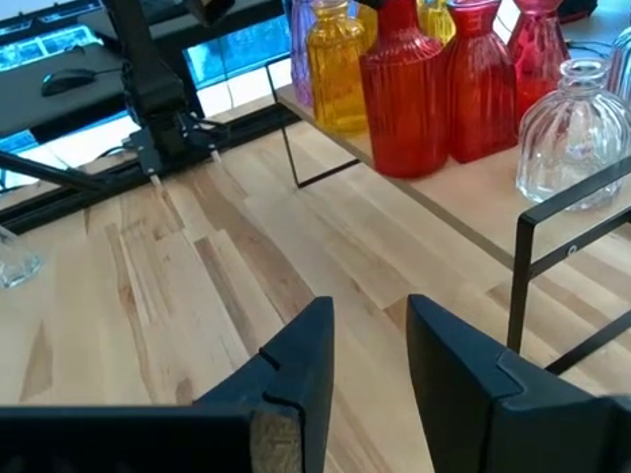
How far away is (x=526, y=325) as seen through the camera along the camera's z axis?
38.6cm

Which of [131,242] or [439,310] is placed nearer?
[439,310]

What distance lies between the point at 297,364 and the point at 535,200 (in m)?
0.266

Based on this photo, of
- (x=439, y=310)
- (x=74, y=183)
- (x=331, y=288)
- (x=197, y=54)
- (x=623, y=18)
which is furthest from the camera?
(x=623, y=18)

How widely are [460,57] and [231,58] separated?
975 millimetres

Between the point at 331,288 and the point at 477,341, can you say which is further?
the point at 331,288

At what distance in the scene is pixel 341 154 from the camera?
0.696 m

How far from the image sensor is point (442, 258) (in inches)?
18.55

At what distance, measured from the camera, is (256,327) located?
45.0cm

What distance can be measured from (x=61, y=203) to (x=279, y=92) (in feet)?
1.406

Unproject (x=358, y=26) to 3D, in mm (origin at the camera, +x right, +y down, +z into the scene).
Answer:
(37, -180, 376)

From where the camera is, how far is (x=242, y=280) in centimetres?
51.2

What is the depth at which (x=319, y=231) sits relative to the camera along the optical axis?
55.3 centimetres

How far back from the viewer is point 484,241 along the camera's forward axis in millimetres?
274

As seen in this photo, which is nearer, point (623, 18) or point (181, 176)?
point (181, 176)

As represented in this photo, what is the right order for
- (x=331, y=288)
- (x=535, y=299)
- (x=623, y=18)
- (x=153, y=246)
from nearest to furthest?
(x=535, y=299), (x=331, y=288), (x=153, y=246), (x=623, y=18)

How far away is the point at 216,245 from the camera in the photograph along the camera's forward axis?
574mm

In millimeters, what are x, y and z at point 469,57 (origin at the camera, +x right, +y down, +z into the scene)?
(109, -126, 306)

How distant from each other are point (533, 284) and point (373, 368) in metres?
0.178

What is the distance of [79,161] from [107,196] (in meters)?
0.206

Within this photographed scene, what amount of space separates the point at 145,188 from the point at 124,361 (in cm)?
36.3

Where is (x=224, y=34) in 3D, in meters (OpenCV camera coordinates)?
(-0.229, -0.513, 1.125)

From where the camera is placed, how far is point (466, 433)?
69 mm
